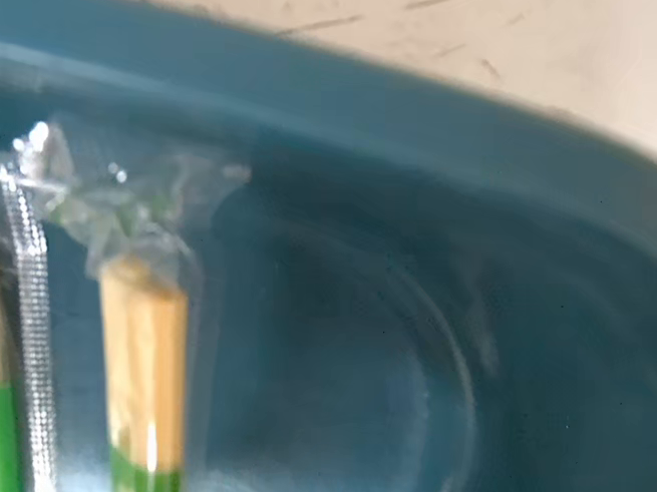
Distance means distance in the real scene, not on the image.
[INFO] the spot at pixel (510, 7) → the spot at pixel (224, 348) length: 6.6 cm.
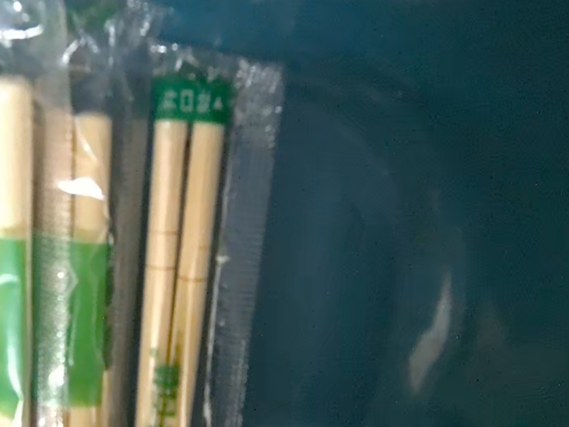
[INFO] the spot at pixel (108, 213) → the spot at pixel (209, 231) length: 1.8 cm.
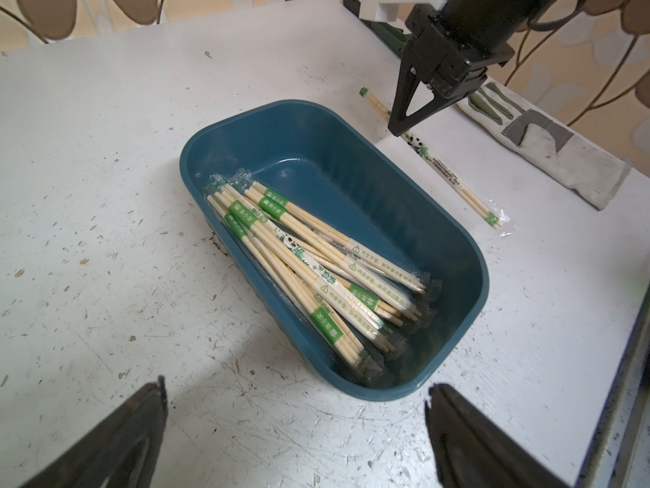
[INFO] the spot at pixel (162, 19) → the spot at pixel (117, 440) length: 65.3 cm.
